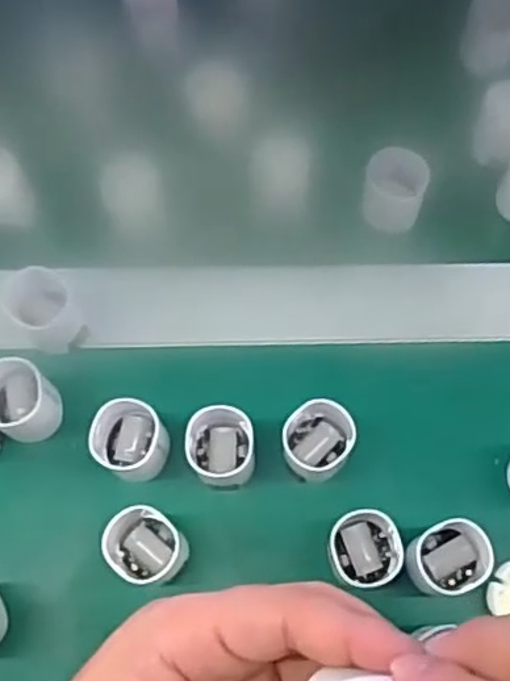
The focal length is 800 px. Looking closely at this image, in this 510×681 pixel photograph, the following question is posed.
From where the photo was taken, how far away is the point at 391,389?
382 millimetres

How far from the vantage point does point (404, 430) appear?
1.229ft

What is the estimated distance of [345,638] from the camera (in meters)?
0.224

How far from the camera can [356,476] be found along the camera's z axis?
36.5 centimetres

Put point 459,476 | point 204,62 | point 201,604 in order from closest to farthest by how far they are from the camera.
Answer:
point 201,604, point 459,476, point 204,62

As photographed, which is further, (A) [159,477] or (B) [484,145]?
(B) [484,145]

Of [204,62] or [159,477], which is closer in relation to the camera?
[159,477]

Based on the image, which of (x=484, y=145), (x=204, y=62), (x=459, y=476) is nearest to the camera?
(x=459, y=476)

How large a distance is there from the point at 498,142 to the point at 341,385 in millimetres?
150

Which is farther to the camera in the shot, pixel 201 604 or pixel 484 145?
pixel 484 145

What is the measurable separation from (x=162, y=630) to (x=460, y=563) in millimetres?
155

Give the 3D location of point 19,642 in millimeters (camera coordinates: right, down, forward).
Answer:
(-102, 131, 353)

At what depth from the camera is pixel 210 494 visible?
1.197 ft

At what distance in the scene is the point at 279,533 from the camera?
1.185 feet

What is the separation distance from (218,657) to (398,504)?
0.480ft

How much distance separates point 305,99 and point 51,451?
85.0 centimetres

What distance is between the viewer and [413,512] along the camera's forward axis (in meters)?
0.355

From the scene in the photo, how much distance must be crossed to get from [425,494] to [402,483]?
1.1cm

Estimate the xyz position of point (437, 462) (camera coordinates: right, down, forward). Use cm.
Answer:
(8.5, 5.7, 36.7)

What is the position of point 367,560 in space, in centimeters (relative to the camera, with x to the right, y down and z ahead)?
(4.8, 9.4, 33.7)

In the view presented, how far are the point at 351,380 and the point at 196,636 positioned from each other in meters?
0.177

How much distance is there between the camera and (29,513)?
1.212 feet

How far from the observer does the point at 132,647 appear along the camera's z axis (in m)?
0.231
